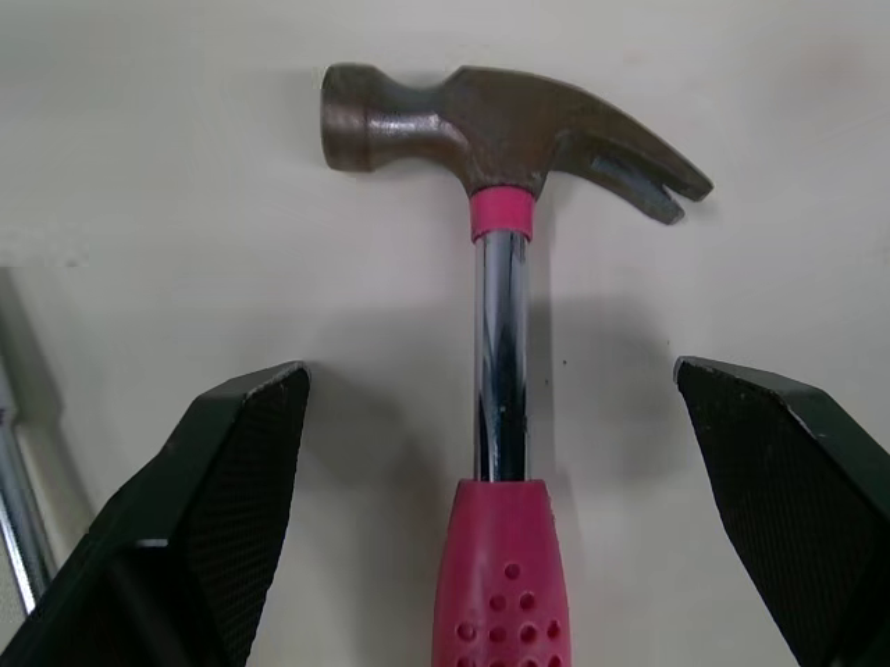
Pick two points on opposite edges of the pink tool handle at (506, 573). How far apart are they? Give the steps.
True size ≈ 2.0 cm
Edges: (440, 573), (562, 573)
Apparent size = 562 - 440 = 122 px
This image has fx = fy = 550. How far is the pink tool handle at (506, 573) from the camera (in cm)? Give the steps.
Depth = focal length * true size / apparent size = 550 * 2.0 / 122 = 9.0 cm
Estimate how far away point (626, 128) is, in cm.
10.4
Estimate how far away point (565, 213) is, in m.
0.11
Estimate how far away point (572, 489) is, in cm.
10.4
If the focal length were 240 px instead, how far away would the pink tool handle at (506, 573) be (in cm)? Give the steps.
Depth = focal length * true size / apparent size = 240 * 2.0 / 122 = 3.9 cm
